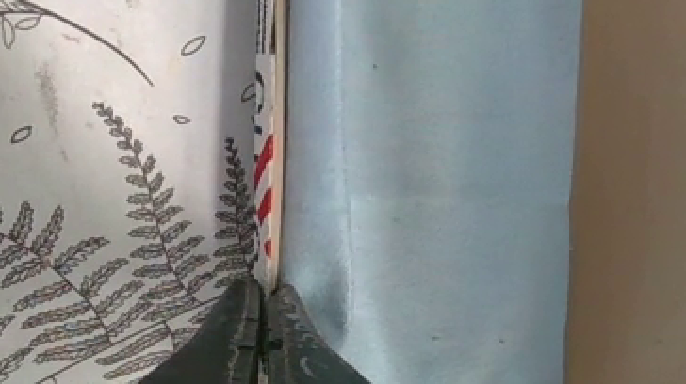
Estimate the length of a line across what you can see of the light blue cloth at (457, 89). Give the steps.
Actual size ≈ 6.0 cm
Opposite edges: (288, 84), (576, 93)
Apparent size = sqrt((576 - 288)^2 + (93 - 84)^2) = 288 px
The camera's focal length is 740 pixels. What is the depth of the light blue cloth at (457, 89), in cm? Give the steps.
Distance from the camera = focal length * actual size / apparent size = 740 * 6.0 / 288 = 15.4 cm
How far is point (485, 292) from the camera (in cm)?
15.9
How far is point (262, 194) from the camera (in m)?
0.152
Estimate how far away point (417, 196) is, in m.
0.159
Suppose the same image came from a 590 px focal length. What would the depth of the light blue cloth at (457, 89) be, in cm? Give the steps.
Distance from the camera = focal length * actual size / apparent size = 590 * 6.0 / 288 = 12.3 cm
